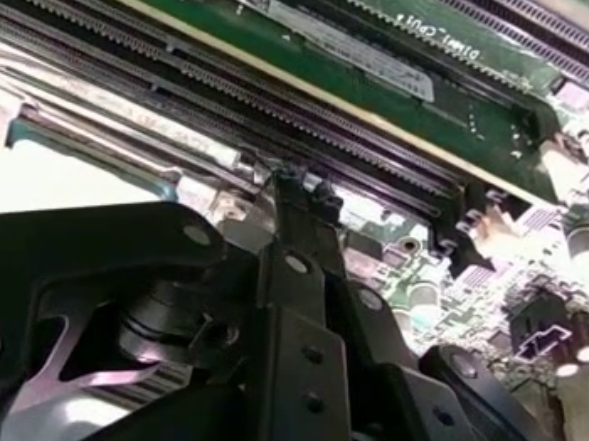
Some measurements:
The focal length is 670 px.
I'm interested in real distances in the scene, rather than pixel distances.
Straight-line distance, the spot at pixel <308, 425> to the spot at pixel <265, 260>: 4.5 cm.
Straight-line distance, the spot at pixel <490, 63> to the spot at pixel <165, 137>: 7.1 cm.
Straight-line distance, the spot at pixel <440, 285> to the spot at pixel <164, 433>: 11.8 cm.
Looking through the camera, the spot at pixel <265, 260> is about 11.7 cm away.
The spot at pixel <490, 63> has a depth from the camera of 13.7 cm.
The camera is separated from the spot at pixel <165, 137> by 15.4 cm.
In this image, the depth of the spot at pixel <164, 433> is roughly 7.4 cm.
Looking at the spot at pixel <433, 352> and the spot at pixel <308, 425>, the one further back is the spot at pixel <433, 352>.
